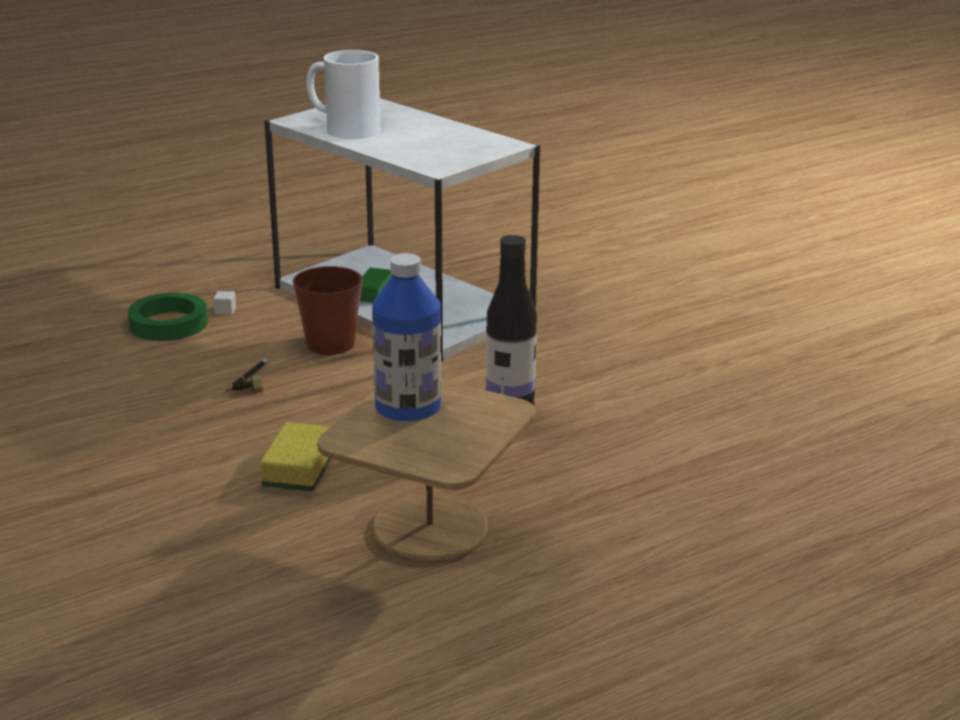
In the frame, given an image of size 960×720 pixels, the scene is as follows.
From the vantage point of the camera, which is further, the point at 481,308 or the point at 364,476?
the point at 481,308

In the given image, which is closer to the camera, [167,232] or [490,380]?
[490,380]

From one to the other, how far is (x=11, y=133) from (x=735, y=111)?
1428 millimetres

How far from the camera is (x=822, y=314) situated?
1.98 metres

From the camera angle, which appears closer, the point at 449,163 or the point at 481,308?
the point at 449,163

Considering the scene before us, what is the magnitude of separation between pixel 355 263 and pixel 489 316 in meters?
0.51

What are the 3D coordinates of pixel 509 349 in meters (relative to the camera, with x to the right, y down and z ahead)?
(0.035, -0.012, 1.642)

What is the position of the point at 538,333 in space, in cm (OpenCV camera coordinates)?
(8.0, -3.6, 191.9)

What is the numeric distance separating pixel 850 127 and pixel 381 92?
962mm

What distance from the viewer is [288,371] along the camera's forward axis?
5.954 feet

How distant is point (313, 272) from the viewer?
1.88m

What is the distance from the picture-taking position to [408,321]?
4.554 ft

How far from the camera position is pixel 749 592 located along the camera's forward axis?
1397mm

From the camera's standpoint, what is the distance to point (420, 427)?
4.687 feet

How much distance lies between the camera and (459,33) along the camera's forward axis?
3.40 m

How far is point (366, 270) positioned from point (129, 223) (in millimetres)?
457

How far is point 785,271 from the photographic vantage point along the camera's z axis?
6.939 ft
